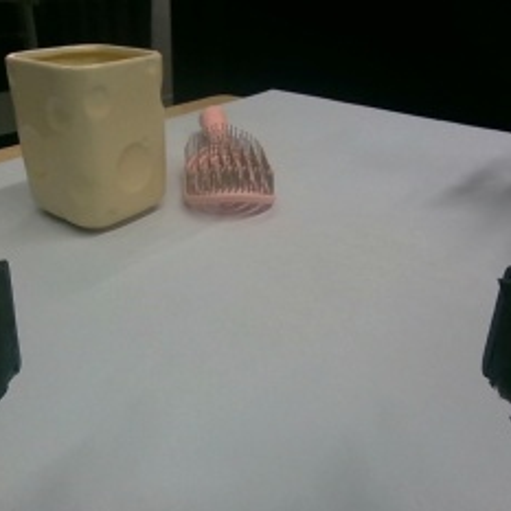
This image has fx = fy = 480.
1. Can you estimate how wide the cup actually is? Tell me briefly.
My estimate is 97 mm.
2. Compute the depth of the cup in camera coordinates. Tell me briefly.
Somewhere near 292 mm.
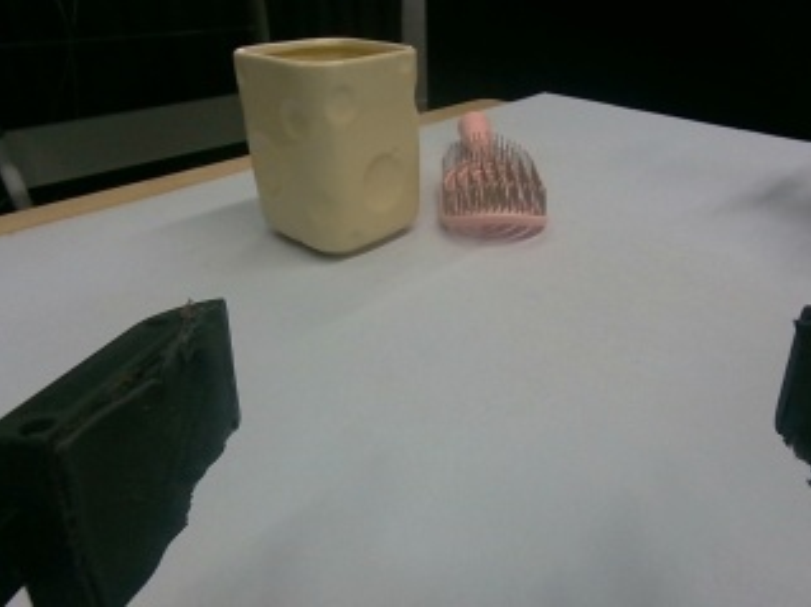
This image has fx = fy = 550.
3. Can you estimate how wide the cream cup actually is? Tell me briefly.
My estimate is 98 mm.
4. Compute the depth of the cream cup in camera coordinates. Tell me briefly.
Somewhere near 288 mm.
